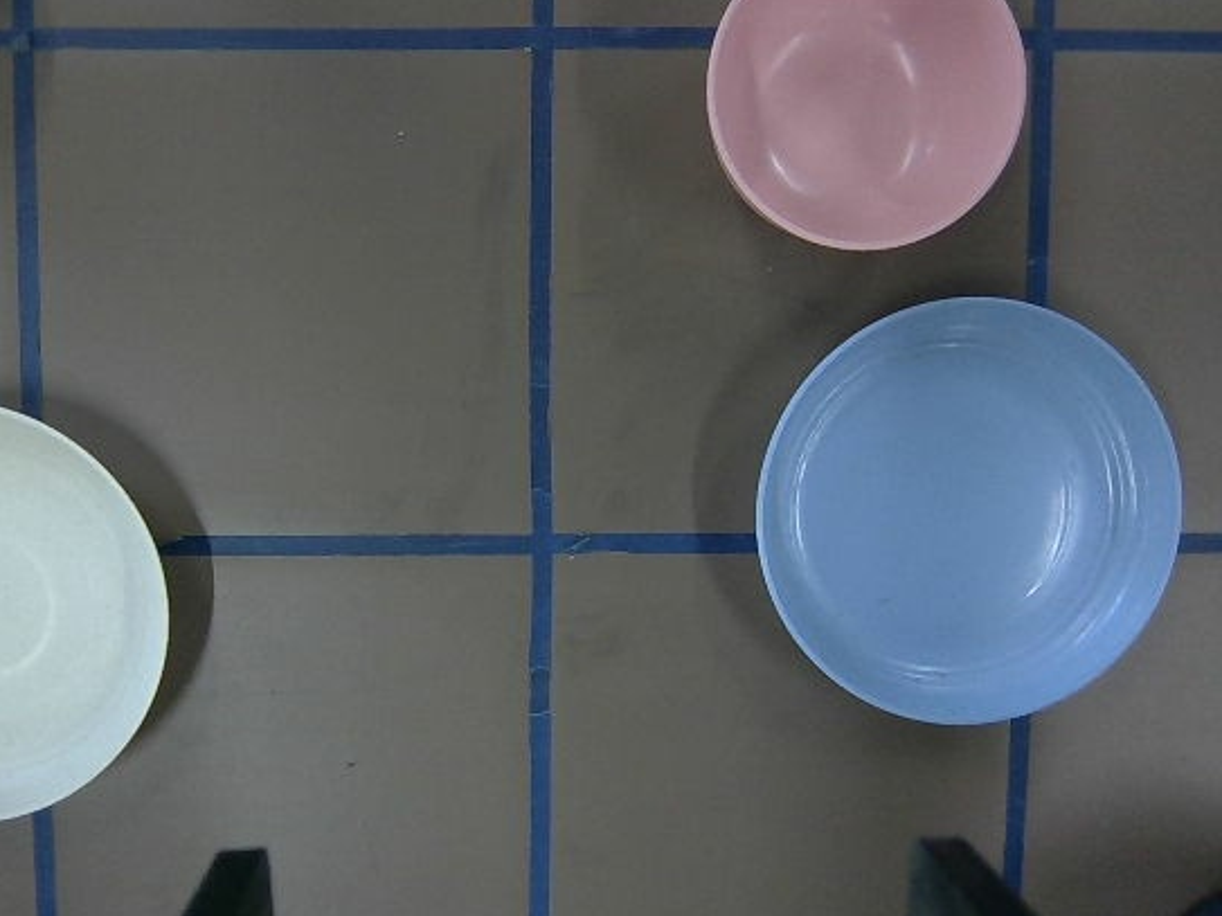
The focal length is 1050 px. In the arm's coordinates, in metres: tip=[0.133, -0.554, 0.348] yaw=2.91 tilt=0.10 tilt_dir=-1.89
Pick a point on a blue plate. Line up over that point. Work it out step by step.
Blue plate: at (968, 496)
Where the gripper would land: (528, 597)
Offset right in the image: about 0.214 m
Offset up in the image: about 0.046 m
Image right, in the arm's axes = (cos(yaw), sin(yaw)) = (cos(2.91), sin(2.91)) = (-0.973, 0.230)
Image up, in the arm's axes = (-sin(yaw), cos(yaw)) = (-0.230, -0.973)
Move = offset right * image right + offset up * image up = 0.214 * (-0.973, 0.230) + 0.046 * (-0.230, -0.973) = (-0.219, 0.004) m
New position = tip + move = (0.133, -0.554) + (-0.219, 0.004) = (-0.086, -0.550) m
Length of the move = sqrt((-0.219)^2 + 0.004^2) = 0.219 m
Already lined up (within 0.02 m)? 0.219 >= 0.02, so no
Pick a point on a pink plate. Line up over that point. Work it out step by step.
Pink plate: at (869, 68)
Where the gripper would land: (528, 597)
Offset right in the image: about 0.163 m
Offset up in the image: about 0.247 m
Image right, in the arm's axes = (cos(yaw), sin(yaw)) = (cos(2.91), sin(2.91)) = (-0.973, 0.230)
Image up, in the arm's axes = (-sin(yaw), cos(yaw)) = (-0.230, -0.973)
Move = offset right * image right + offset up * image up = 0.163 * (-0.973, 0.230) + 0.247 * (-0.230, -0.973) = (-0.215, -0.203) m
New position = tip + move = (0.133, -0.554) + (-0.215, -0.203) = (-0.082, -0.757) m
Length of the move = sqrt((-0.215)^2 + (-0.203)^2) = 0.296 m
Already lined up (within 0.02 m)? 0.296 >= 0.02, so no
